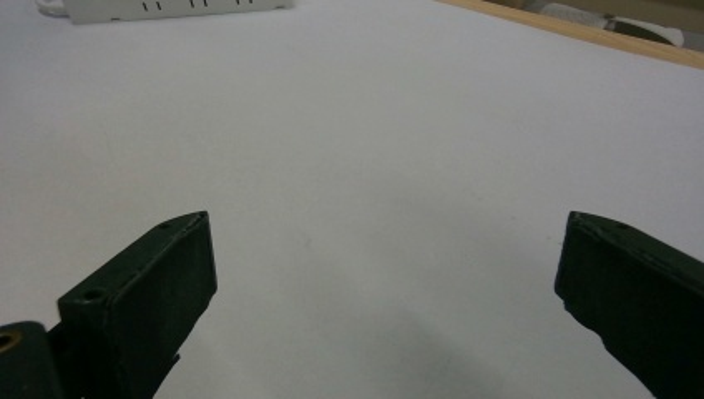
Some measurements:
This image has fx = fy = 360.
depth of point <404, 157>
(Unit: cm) 20.9
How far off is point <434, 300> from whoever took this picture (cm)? 14.8
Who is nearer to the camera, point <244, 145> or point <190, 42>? point <244, 145>
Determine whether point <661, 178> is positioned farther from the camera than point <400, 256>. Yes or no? yes
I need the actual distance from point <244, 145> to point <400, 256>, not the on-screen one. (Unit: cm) 11.7
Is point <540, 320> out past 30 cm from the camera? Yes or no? no
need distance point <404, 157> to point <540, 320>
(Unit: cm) 10.8
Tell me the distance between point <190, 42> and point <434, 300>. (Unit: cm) 30.0
